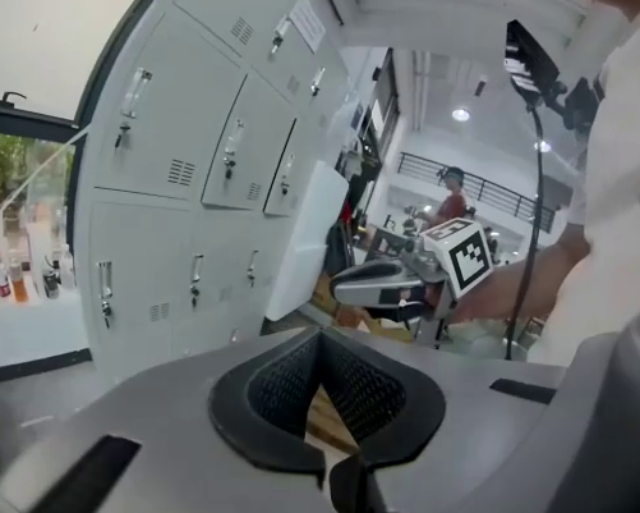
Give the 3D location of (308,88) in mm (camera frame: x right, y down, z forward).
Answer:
(-46, -710, 646)

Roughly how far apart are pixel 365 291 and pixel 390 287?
2.7cm

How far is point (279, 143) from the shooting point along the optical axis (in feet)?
2.21

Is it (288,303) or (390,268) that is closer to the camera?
(390,268)

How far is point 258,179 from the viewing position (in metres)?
0.67

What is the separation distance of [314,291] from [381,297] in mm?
1448

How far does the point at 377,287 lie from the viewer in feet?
0.69

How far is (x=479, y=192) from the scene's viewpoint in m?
5.04

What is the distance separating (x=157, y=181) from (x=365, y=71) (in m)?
2.67

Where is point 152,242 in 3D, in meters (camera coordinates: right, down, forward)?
(-0.455, -0.027, 0.426)

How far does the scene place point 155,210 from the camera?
398 mm

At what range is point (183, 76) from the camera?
28.1 cm

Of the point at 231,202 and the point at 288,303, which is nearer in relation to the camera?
the point at 231,202

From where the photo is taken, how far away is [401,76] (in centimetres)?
342.4

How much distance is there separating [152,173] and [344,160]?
1689mm

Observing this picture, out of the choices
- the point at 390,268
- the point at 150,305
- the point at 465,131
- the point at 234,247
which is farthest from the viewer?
the point at 465,131

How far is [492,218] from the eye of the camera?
4.93 meters

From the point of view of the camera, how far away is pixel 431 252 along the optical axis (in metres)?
0.22

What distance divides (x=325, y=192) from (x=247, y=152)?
0.63 m

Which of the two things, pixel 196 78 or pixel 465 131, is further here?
pixel 465 131

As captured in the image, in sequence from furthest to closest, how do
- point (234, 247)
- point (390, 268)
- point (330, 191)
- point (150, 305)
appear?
point (330, 191)
point (234, 247)
point (150, 305)
point (390, 268)

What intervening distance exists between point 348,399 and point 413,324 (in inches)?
7.49

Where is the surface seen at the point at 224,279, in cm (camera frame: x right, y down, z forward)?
(-39.1, 10.0, 74.6)
